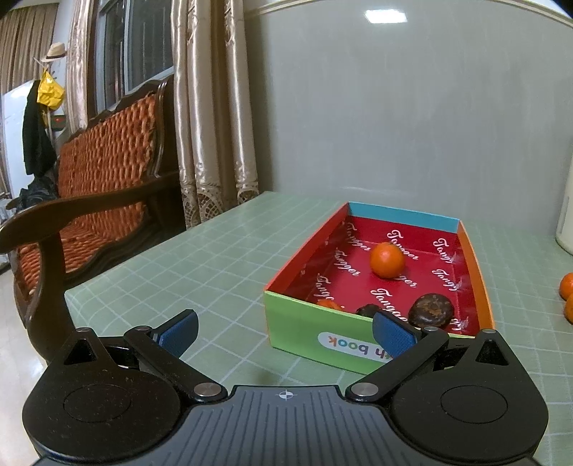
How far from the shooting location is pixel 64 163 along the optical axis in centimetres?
129.9

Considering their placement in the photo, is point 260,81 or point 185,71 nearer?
point 185,71

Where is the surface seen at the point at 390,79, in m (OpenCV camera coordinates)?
(0.229, -0.363, 0.466)

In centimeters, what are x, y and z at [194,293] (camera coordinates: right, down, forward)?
(-10.1, 5.2, 28.3)

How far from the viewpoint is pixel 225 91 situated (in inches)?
23.77

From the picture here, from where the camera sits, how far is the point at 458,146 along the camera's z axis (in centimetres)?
44.6

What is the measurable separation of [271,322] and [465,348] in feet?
0.463

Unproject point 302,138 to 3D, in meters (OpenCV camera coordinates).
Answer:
(0.043, -0.274, 0.636)

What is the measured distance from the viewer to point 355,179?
60.5cm

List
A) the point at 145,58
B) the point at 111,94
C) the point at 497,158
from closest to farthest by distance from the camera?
1. the point at 497,158
2. the point at 145,58
3. the point at 111,94

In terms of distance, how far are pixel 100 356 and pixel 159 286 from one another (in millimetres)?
250

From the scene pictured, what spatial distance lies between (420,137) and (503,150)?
194 millimetres

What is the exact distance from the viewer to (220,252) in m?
0.373

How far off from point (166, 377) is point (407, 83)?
0.620m

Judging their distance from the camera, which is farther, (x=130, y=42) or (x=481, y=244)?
(x=130, y=42)

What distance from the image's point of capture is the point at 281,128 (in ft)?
2.146

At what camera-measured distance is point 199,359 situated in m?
0.196

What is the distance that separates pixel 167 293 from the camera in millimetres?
283

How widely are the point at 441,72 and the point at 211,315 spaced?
23.84 inches

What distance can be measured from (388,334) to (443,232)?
0.880 ft

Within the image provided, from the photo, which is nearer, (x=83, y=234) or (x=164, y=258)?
(x=164, y=258)

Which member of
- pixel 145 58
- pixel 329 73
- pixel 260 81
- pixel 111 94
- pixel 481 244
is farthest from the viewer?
pixel 111 94

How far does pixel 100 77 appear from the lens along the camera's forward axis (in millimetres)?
1222
